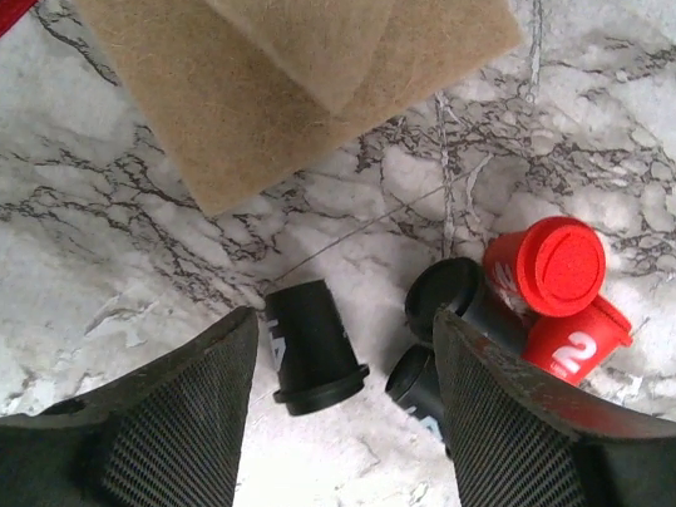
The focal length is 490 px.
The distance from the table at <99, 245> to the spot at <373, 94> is 11.7 centimetres.
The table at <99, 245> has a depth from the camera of 18.2 centimetres.
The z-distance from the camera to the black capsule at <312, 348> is 17.0 centimetres.
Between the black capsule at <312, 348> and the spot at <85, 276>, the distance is 8.8 centimetres.
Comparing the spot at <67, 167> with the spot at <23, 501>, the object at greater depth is the spot at <67, 167>.
